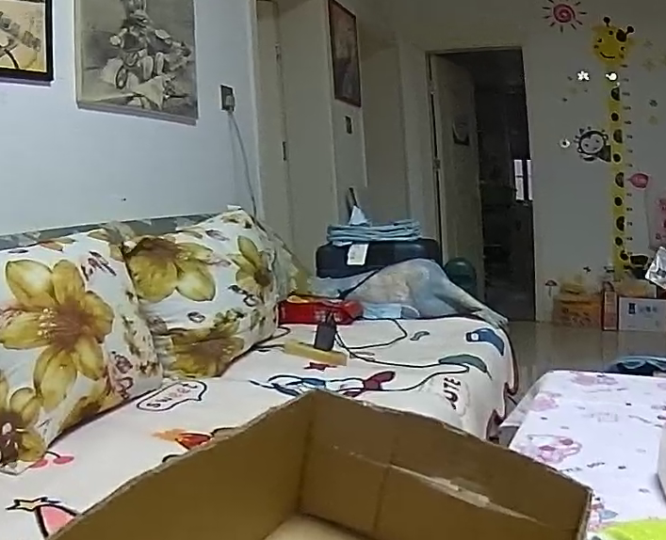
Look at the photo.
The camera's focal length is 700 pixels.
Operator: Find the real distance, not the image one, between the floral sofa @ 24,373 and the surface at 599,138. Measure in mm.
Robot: 3336
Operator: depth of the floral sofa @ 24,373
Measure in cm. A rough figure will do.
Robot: 95
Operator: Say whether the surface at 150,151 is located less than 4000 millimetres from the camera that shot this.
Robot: Yes
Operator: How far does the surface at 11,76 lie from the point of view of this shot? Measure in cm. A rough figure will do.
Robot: 132
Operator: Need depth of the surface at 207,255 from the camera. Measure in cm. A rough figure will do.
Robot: 149
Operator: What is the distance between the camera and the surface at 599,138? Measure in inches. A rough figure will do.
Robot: 141
